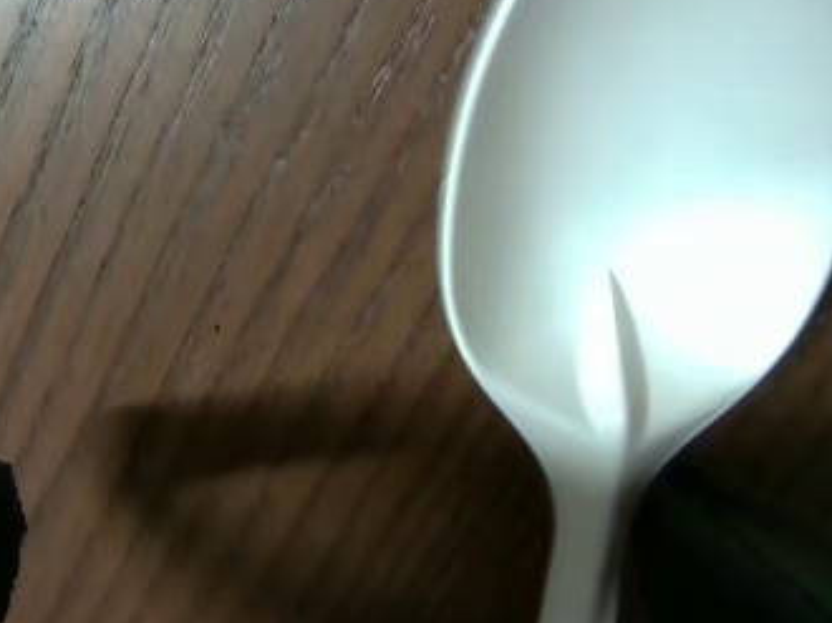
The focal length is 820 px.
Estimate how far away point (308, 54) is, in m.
0.09
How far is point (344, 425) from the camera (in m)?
0.10
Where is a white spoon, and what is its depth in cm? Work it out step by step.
Location: (659, 137)
Edges: (445, 182), (829, 278)
Size in pixels = sqrt((829 - 445)^2 + (278 - 182)^2) = 396 px
Physical size: about 4.0 cm
Distance = focal length * physical size / size in pixels = 820 * 4.0 / 396 = 8.3 cm
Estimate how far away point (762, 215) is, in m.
0.08
